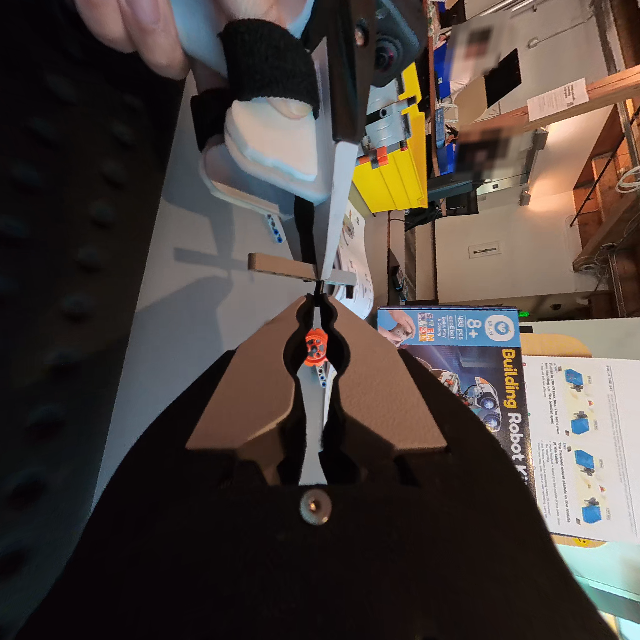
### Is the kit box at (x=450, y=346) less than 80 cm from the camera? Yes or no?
Yes

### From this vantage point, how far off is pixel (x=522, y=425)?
~40.3 cm

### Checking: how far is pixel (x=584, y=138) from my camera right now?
~492.0 cm

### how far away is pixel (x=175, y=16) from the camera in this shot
~10.2 cm

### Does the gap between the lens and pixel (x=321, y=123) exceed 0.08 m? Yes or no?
Yes

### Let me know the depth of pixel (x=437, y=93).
~227.7 cm

